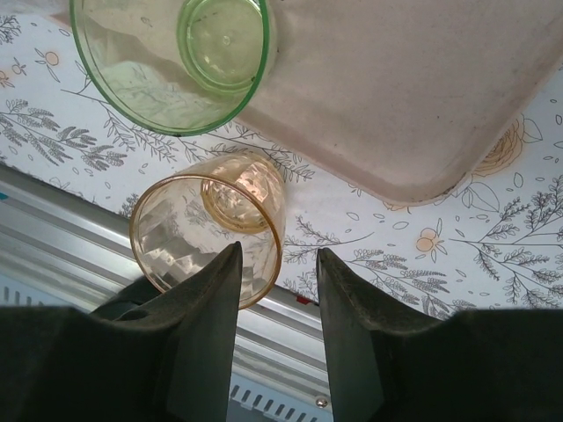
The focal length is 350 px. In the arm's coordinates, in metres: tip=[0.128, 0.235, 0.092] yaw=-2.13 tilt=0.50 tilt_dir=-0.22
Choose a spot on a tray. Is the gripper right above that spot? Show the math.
Tray: at (396, 94)
Going straight down, the gripper lands at: (280, 249)
Offset right in the picture ≈ 0.050 m
Offset up in the picture ≈ 0.060 m
Picture right, in the arm's axes = (cos(yaw), sin(yaw)) = (cos(-2.13), sin(-2.13)) = (-0.531, -0.848)
Picture up, in the arm's axes = (-sin(yaw), cos(yaw)) = (0.848, -0.531)
Move = offset right * picture right + offset up * picture up = 0.050 * (-0.531, -0.848) + 0.060 * (0.848, -0.531) = (0.024, -0.074) m
Target = tip + move = (0.128, 0.235) + (0.024, -0.074) = (0.152, 0.161) m
Length of the move = sqrt(0.024^2 + (-0.074)^2) = 0.078 m
Lined up (within 0.02 m)? 0.078 >= 0.02, so no
